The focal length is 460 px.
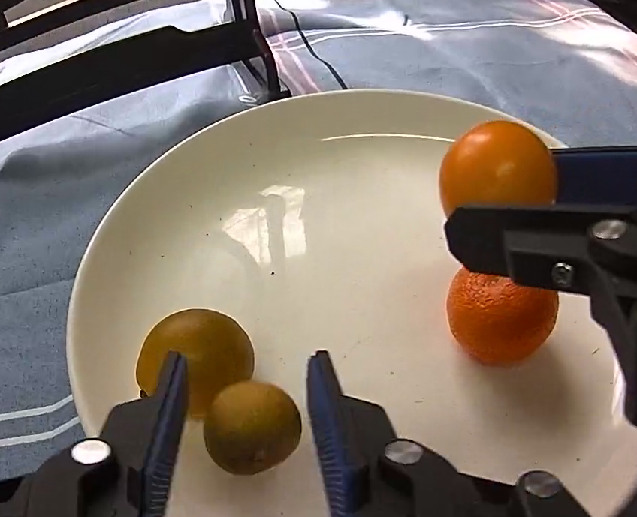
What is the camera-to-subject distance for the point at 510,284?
0.156 m

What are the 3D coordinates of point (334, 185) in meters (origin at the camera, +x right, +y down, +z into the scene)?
(0.009, -0.039, 0.244)

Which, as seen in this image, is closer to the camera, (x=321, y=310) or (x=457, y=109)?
(x=321, y=310)

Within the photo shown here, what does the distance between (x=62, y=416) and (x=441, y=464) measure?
159 millimetres

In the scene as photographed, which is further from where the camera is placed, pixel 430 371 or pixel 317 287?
pixel 317 287

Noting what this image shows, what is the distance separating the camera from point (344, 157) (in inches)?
9.98

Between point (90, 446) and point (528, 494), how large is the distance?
3.18 inches

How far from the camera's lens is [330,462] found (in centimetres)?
8.5

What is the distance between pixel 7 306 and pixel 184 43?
217 millimetres

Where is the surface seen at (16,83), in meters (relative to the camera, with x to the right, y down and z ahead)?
(-0.213, -0.128, 0.263)

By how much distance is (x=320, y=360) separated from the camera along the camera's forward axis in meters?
0.114

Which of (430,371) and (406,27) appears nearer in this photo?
(430,371)

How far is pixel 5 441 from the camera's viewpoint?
0.510 feet

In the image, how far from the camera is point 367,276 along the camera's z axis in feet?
0.675

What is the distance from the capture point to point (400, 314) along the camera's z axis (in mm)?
191

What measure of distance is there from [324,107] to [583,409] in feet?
0.673

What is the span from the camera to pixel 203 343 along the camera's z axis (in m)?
0.147

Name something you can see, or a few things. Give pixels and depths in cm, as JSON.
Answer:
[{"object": "white plate", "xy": [327, 120], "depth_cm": 25.7}, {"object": "small yellow-green citrus", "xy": [253, 428], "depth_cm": 11.1}, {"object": "rough-skinned mandarin", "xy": [499, 317], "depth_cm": 15.3}]
